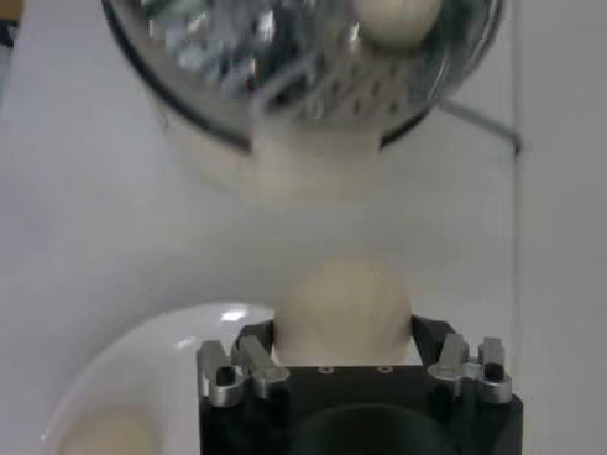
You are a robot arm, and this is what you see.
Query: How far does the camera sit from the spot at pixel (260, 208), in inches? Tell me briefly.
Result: The range from the camera to the spot at pixel (260, 208) is 17.8 in.
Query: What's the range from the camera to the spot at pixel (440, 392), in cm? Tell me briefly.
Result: The camera sees the spot at pixel (440, 392) at a depth of 14.7 cm.
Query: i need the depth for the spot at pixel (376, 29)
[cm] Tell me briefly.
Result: The spot at pixel (376, 29) appears at a camera distance of 33.1 cm.
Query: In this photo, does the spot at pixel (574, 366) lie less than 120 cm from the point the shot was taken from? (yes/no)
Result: yes
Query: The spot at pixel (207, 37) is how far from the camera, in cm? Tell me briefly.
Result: The camera is separated from the spot at pixel (207, 37) by 31.4 cm.
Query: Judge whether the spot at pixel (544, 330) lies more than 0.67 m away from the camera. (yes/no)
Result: no
